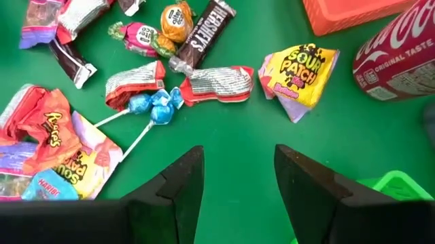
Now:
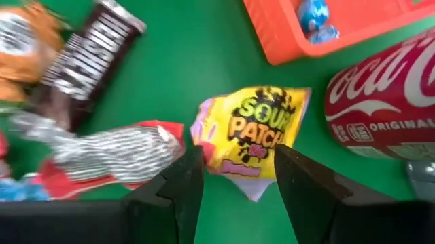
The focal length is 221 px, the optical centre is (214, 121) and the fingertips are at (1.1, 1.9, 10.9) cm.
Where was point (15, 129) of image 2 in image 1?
[170, 65]
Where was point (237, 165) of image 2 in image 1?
[284, 88]
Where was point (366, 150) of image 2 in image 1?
[377, 91]
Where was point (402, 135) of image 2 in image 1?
[391, 70]
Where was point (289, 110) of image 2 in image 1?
[320, 58]
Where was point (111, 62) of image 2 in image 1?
[216, 31]
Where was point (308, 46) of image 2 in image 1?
[330, 14]
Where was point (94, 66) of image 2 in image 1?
[208, 33]
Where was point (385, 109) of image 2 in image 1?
[381, 55]
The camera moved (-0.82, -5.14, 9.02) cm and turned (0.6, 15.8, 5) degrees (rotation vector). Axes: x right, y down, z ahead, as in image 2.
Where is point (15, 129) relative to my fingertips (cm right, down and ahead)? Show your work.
Same point in image 1: (170, 65)
Lens distortion: small
With the camera's turn undone = (170, 65) rotated by (-0.6, -15.8, -5) degrees = (96, 69)
Disparity in x = 96 - 15 = 81 px
Pixels from centre = 96 - 214 = -118 px
Depth = (focal length · move right - pixels from centre · move ahead) / disparity = (221 · (-0.82) - (-118) · 9.02) / 81 = (-181.22 - (-1064.36)) / 81 = 883.14 / 81 = 10.9 cm
Right of the camera = (x - centre x) · depth / focal length = (15 - 214) · 10.9 / 221 = -9.8 cm
Down from the camera = (y - centre y) · depth / focal length = (129 - 121) · 10.9 / 221 = 0.4 cm
From the fingertips = (right, down, depth) - fingertips = (-9.8, 0.4, 10.9) - (1.1, 1.9, 10.9) = (-10.9, -1.5, 0.0) cm
If I closed now, would that point be between the fingertips? no
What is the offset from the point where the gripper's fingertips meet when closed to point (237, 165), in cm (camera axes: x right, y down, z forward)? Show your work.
Same point in image 1: (284, 88)
Lens distortion: small
With the camera's turn undone = (284, 88) rotated by (-0.6, -15.8, -5) degrees = (218, 89)
Disparity in y = 89 - 165 = -76 px
Pixels from centre = 89 - 121 = -32 px
Depth = (focal length · move down - pixels from centre · move ahead) / disparity = (221 · (-5.14) - (-32) · 9.02) / (-76) = (-1135.94 - (-288.64)) / (-76) = -847.3 / (-76) = 11.1 cm
Right of the camera = (x - centre x) · depth / focal length = (237 - 214) · 11.1 / 221 = 1.2 cm
Down from the camera = (y - centre y) · depth / focal length = (165 - 121) · 11.1 / 221 = 2.2 cm
From the fingertips = (right, down, depth) - fingertips = (1.2, 2.2, 11.1) - (1.1, 1.9, 10.9) = (0.1, 0.3, 0.2) cm
If I closed now, would that point be between the fingertips? yes
